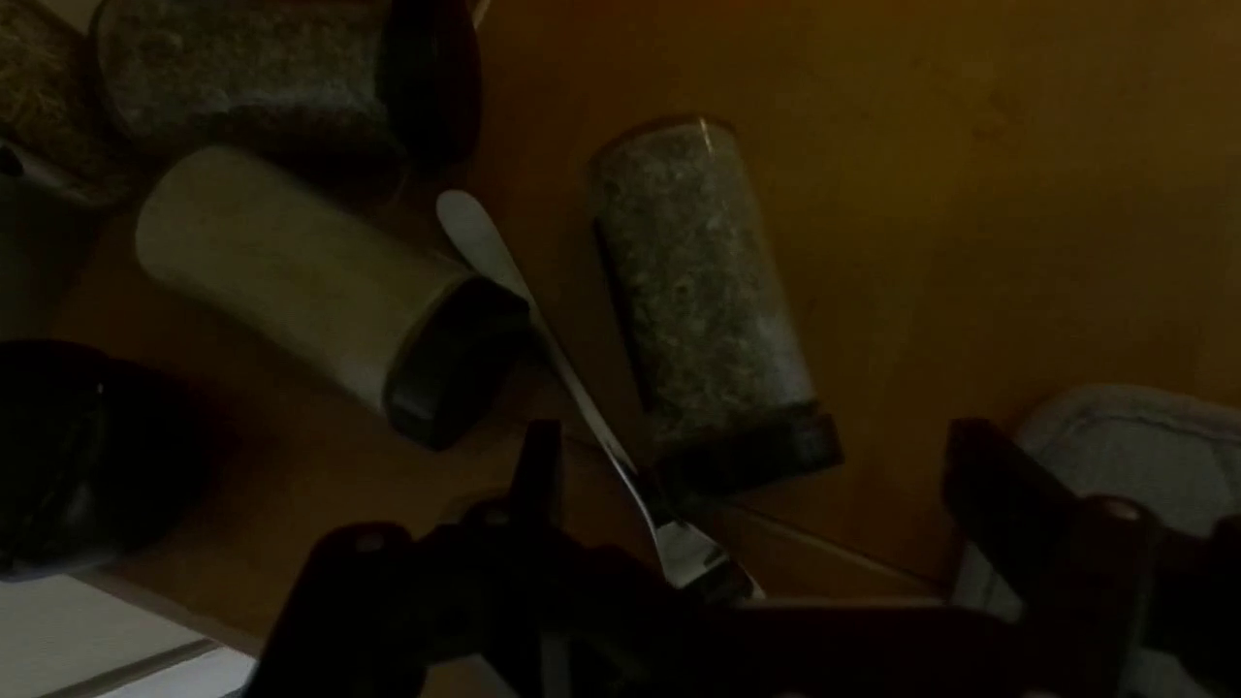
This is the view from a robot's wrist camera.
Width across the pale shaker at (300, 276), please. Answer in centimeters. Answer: 3.7 cm
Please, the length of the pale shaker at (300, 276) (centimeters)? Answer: 9.3 cm
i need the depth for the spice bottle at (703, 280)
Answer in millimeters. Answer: 165 mm
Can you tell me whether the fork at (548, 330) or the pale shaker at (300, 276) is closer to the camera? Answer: the pale shaker
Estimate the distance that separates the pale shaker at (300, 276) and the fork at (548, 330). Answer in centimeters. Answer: 6.4 cm
